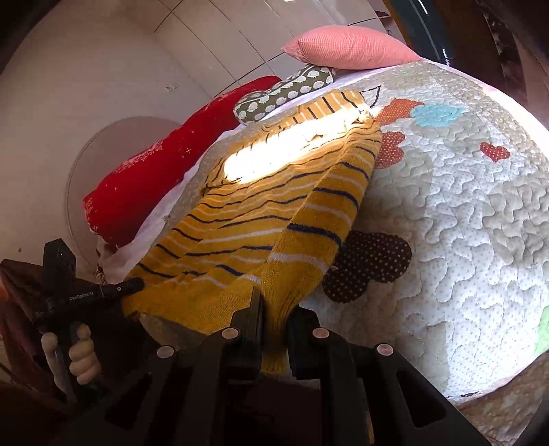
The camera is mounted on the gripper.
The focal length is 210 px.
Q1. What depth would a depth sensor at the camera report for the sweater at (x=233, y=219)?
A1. About 31.1 cm

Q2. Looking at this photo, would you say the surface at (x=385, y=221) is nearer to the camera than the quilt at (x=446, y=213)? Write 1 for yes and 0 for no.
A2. 0

